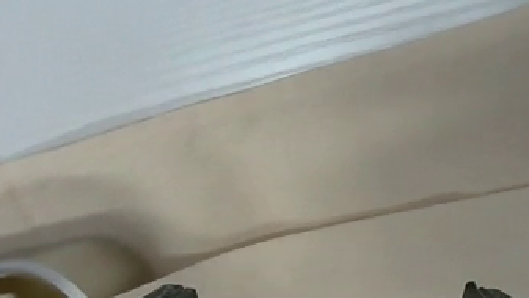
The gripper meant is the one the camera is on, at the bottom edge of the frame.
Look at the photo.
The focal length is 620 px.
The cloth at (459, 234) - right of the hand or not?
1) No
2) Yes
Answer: 2)
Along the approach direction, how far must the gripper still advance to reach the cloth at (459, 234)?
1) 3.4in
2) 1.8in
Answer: 2)
